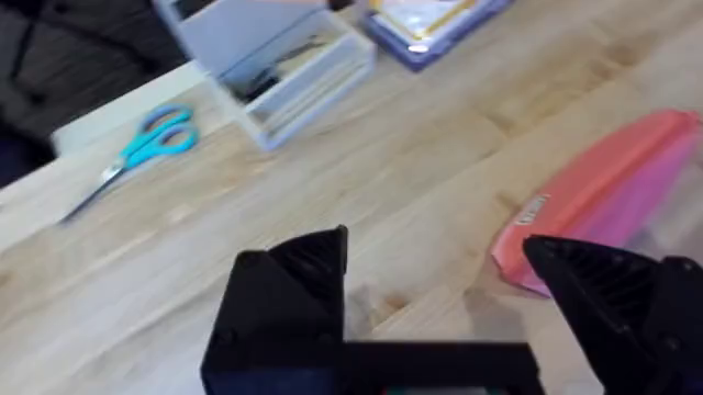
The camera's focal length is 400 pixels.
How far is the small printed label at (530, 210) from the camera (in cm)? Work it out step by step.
Real size ≈ 3.7 cm
Opposite edges: (522, 224), (541, 195)
Size in the image = √((541 - 522)² + (224 - 195)²) = 35 px
Distance from the camera = focal length × real size / size in the image = 400 × 3.7 / 35 = 42.3 cm
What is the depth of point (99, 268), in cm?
45.6
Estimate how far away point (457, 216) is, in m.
0.433
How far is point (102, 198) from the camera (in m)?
0.490
